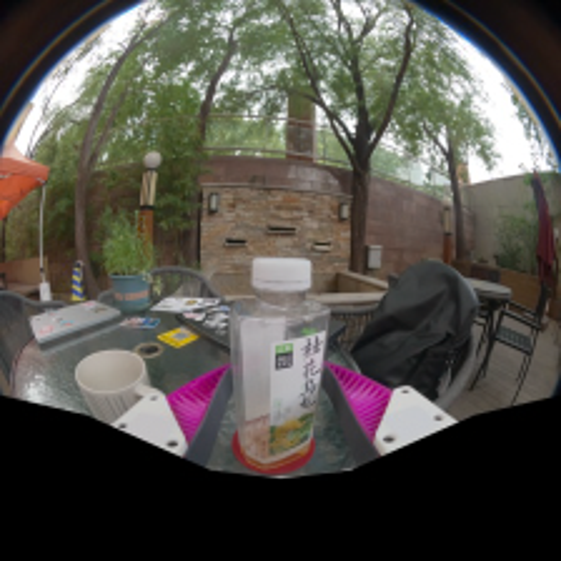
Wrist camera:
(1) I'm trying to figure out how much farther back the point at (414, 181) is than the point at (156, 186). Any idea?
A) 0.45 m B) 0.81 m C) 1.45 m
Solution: C)
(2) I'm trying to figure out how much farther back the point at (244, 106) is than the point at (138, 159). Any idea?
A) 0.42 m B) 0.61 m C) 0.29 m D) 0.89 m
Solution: B)
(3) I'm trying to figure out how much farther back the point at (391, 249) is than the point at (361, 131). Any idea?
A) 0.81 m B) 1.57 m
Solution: A)
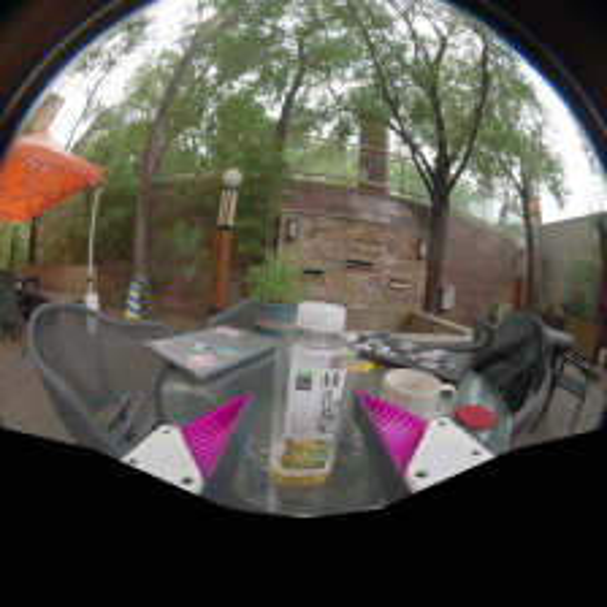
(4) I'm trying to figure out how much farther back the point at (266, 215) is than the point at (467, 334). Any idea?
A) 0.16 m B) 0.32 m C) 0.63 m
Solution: C)
